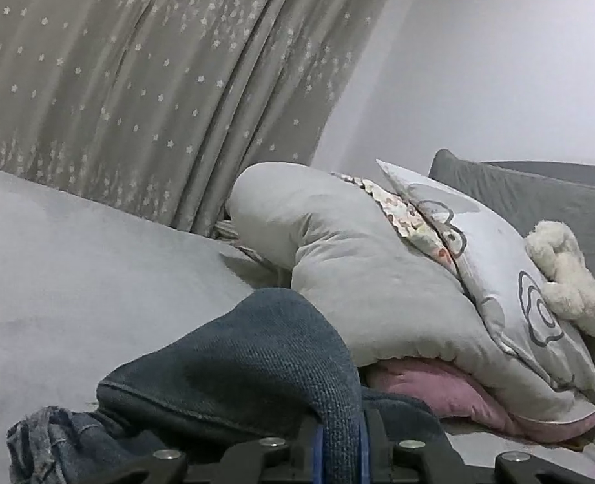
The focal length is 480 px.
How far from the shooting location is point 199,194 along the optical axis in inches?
97.25

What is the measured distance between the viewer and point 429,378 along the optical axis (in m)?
0.667

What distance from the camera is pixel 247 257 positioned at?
1.527 m

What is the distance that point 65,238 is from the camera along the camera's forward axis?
868mm

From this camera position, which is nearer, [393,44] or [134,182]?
[134,182]

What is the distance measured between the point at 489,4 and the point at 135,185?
1.953m

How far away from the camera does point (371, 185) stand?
108.2cm

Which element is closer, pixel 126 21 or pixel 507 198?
pixel 507 198

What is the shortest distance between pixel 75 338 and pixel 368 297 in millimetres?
441

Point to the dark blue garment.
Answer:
(236, 369)

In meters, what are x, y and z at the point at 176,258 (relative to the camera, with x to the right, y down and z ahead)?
(-0.283, 0.035, 1.108)

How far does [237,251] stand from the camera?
60.45 inches

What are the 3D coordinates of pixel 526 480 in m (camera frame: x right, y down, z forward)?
(0.042, 0.043, 0.074)

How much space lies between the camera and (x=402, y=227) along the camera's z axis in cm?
87.0

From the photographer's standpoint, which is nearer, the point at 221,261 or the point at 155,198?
the point at 221,261

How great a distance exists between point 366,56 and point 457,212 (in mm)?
2052

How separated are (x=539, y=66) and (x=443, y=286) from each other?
52.81 inches

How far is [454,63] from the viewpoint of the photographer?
2.152 m
